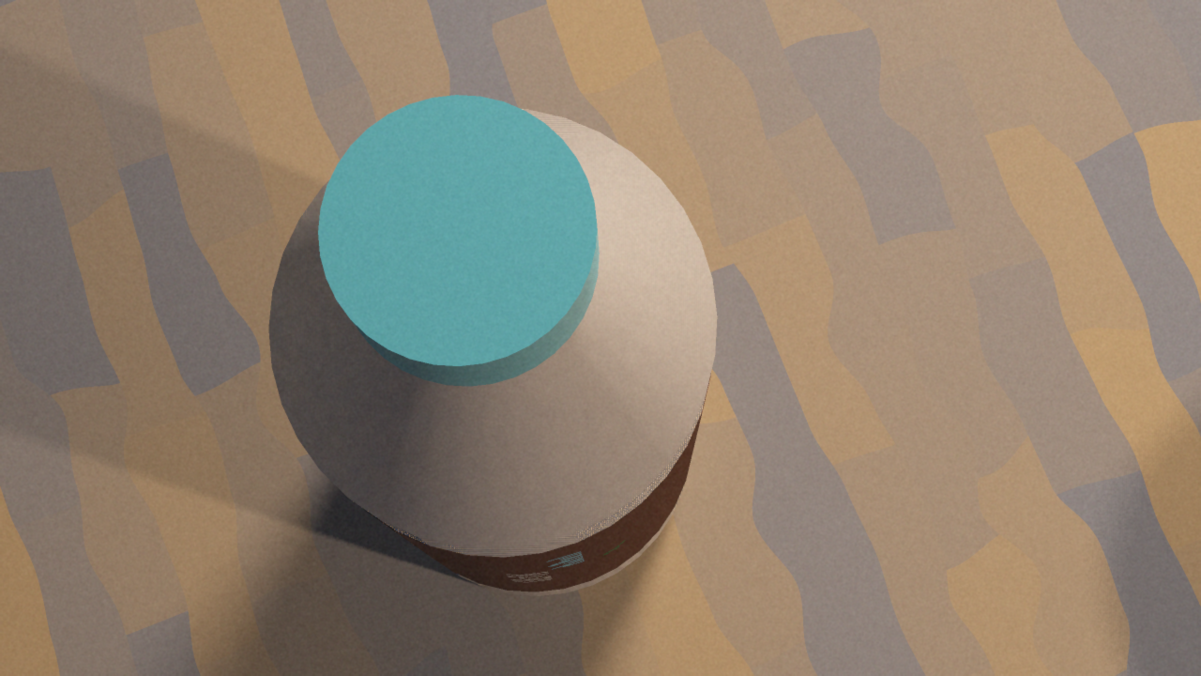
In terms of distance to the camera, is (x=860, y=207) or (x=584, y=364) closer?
(x=584, y=364)

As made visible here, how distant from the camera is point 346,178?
0.659 ft

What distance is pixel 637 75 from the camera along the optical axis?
377mm

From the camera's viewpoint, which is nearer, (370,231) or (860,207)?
(370,231)

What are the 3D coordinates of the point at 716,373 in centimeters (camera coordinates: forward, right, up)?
(36.5, 2.3, -0.7)

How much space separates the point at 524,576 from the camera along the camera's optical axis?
0.980 ft

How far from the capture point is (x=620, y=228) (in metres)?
0.229

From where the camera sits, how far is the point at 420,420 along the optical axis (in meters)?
0.223

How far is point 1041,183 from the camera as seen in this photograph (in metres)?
0.371

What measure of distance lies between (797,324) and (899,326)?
0.020m

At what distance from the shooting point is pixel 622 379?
229mm

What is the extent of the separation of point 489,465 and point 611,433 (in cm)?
1.6

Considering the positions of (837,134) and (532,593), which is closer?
(532,593)

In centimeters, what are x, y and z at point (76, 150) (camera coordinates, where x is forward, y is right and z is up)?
(37.6, -10.6, 3.8)

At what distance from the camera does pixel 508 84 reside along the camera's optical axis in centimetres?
37.7

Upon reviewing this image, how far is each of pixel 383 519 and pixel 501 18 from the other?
162mm

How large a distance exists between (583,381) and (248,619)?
0.515 feet
